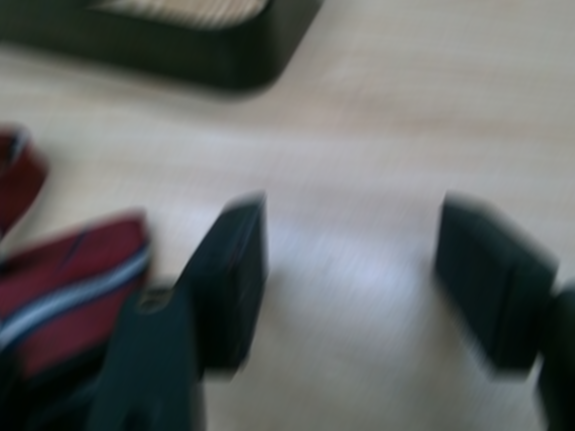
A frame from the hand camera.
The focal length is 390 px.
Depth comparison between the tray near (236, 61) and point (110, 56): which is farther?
Point (110, 56)
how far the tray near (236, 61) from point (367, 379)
0.108 m
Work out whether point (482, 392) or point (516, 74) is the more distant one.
Point (516, 74)
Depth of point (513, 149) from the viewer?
0.125 m
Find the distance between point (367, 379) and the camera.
0.096 m
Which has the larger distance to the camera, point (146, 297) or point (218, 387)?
Point (218, 387)
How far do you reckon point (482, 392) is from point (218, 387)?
0.066 m
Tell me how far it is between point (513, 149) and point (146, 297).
0.120 m
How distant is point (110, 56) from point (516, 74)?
0.157 m
